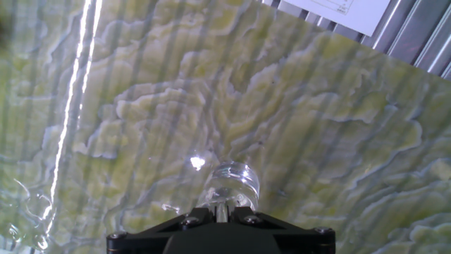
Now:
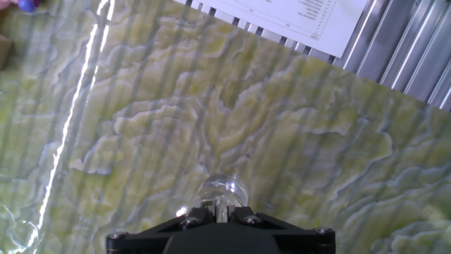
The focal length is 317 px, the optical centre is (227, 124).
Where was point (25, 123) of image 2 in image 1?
[22, 106]
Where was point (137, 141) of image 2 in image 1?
[141, 126]
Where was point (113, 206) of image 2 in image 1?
[122, 189]
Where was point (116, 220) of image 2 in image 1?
[125, 203]
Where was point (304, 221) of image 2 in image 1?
[319, 209]
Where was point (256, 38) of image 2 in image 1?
[272, 11]
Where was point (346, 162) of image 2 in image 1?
[368, 152]
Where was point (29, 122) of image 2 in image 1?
[26, 105]
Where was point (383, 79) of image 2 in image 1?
[419, 61]
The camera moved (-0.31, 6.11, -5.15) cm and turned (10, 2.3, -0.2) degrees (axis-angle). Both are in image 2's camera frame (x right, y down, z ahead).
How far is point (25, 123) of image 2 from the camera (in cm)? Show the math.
Match in image 1: (22, 106)
Lens distortion: small
With the camera's turn undone = (22, 106) rotated by (-10, -2.3, 0.2) degrees = (2, 161)
Shift in y = 161 - 123 = 38 px
Pixels from centre = 161 - 124 = 37 px
Depth = (focal length * move down - pixels from centre * move ahead) / shift = (317 * 6.11 - 37 * (-5.15)) / 38 = (1936.87 - (-190.55)) / 38 = 2127.42 / 38 = 56.0 cm
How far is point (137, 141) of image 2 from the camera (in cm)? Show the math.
Match in image 1: (141, 126)
Lens distortion: small
With the camera's turn undone = (141, 126) rotated by (-10, -2.3, 0.2) degrees = (125, 182)
Shift in y = 182 - 141 = 41 px
Pixels from centre = 182 - 124 = 58 px
Depth = (focal length * move down - pixels from centre * move ahead) / shift = (317 * 6.11 - 58 * (-5.15)) / 41 = (1936.87 - (-298.7)) / 41 = 2235.57 / 41 = 54.5 cm
